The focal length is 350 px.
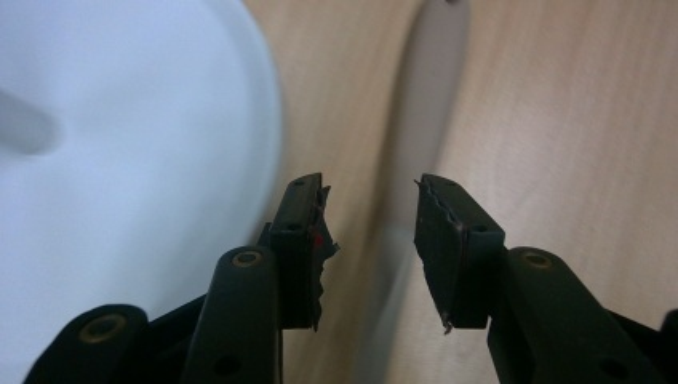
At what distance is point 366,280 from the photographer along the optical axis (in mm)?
142

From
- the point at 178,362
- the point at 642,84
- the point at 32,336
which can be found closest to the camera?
the point at 178,362

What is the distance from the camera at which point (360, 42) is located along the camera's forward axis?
0.164 meters

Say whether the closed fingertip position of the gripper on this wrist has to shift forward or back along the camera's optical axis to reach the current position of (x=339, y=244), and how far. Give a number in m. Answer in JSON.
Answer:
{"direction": "forward", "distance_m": 0.032}

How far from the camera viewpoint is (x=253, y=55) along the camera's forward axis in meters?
0.152

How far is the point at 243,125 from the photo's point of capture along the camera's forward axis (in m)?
0.146

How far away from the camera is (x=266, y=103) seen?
0.147 metres

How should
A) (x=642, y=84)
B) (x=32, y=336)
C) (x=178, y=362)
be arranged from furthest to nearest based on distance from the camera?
1. (x=642, y=84)
2. (x=32, y=336)
3. (x=178, y=362)

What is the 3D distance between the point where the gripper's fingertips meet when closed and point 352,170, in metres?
0.042

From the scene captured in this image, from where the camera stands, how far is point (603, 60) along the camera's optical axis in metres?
0.158

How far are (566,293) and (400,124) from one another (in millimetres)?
107

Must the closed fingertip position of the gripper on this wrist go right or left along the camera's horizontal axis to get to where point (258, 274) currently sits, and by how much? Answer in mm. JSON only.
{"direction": "left", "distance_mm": 25}

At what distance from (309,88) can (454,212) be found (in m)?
0.104

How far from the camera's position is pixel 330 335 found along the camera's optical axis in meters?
0.139

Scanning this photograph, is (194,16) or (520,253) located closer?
(520,253)

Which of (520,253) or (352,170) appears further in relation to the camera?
(352,170)

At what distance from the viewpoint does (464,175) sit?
5.89 inches

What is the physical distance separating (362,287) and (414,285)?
0.021m

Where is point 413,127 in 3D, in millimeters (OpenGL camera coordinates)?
(33, 29, -155)

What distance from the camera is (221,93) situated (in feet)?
0.490

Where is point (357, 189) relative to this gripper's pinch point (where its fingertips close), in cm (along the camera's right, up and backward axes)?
(-0.2, 0.9, -3.6)

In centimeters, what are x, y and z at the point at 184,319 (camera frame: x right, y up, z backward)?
(-2.9, -2.4, -6.6)

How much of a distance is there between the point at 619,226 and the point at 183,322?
0.166 metres

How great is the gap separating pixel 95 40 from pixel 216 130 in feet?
0.243

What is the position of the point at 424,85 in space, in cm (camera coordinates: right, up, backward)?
(3.9, 4.9, -15.8)

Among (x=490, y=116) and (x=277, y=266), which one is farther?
(x=490, y=116)

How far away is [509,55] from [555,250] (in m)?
0.090
